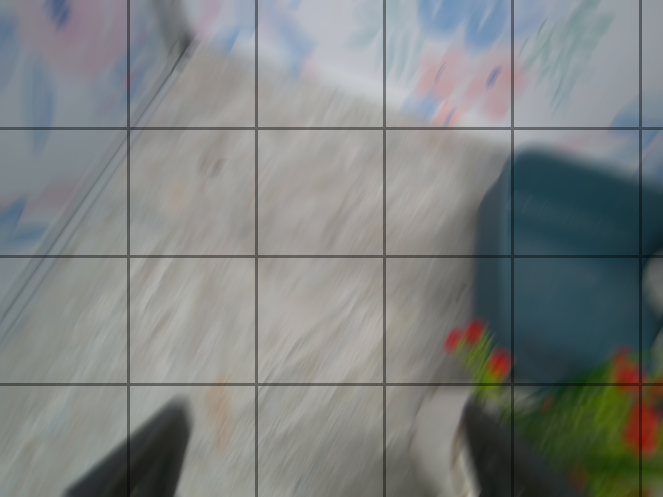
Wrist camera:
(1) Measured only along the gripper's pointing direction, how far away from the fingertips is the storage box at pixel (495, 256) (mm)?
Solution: Approximately 179 mm
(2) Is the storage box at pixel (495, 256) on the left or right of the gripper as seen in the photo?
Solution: Right
